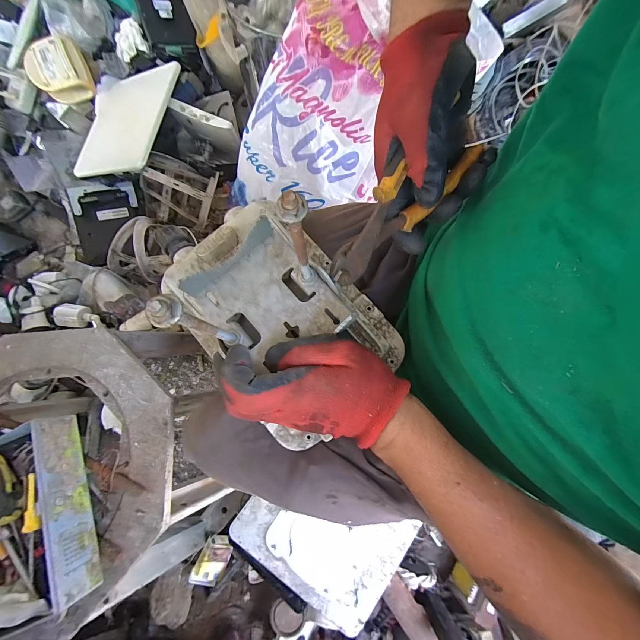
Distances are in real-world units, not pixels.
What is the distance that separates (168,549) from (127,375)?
15.01 inches

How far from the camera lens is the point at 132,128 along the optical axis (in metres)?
0.712

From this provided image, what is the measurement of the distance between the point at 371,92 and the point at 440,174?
1.136 feet

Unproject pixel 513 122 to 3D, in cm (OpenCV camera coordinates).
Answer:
(54.7, -56.1, 79.7)

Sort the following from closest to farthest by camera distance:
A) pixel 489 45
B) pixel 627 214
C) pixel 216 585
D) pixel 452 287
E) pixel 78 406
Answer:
pixel 627 214
pixel 452 287
pixel 489 45
pixel 216 585
pixel 78 406

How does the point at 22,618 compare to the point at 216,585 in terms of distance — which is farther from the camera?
the point at 216,585

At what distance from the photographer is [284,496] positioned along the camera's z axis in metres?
0.297

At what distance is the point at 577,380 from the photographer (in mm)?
178

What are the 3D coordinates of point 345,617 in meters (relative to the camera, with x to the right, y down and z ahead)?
(0.047, 0.548, 0.518)

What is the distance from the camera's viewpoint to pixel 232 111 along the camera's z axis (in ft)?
2.877

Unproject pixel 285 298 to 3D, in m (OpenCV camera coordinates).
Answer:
(-0.032, -0.020, 0.255)

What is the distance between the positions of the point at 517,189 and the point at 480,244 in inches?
1.91

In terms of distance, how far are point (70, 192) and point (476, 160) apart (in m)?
0.973

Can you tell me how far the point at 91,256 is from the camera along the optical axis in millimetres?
772

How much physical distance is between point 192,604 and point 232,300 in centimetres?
80.8

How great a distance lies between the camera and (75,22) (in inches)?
29.73

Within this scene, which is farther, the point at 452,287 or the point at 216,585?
the point at 216,585

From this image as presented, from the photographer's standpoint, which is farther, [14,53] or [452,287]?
[14,53]

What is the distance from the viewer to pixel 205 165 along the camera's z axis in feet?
2.634

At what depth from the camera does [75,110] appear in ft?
2.686

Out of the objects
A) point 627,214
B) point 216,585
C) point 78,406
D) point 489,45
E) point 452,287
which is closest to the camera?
point 627,214

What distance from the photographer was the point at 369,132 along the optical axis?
50.7 cm

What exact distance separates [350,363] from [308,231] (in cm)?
20.6
